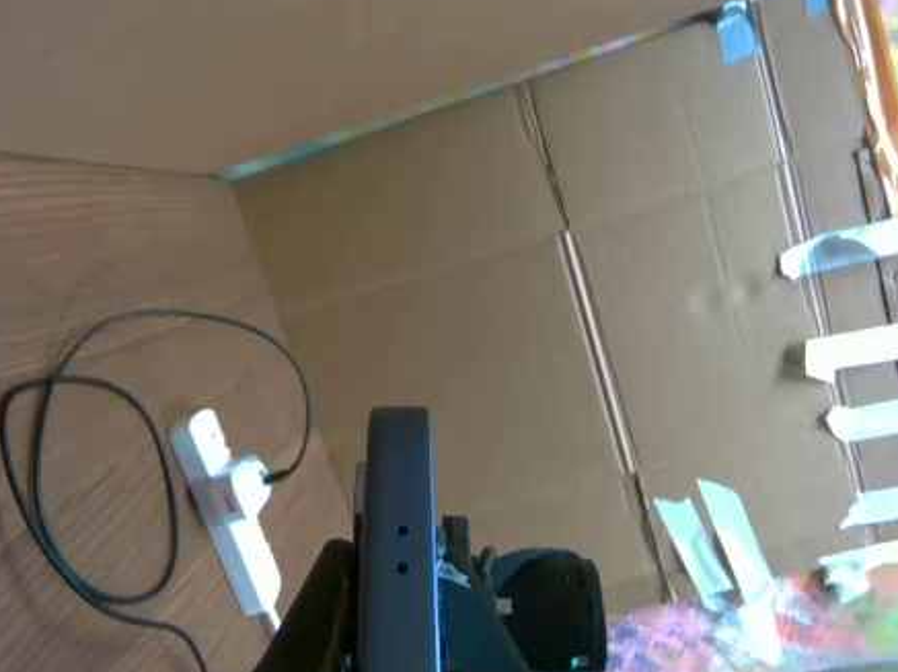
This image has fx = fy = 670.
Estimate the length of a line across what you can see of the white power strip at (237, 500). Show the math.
Actual span ~ 20.7 cm
Endpoints: (199, 411), (277, 594)
Span in the image = sqrt((277 - 199)**2 + (594 - 411)**2) = 199 px
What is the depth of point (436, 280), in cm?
97.5
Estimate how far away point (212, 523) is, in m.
0.64
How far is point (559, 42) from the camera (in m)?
0.79
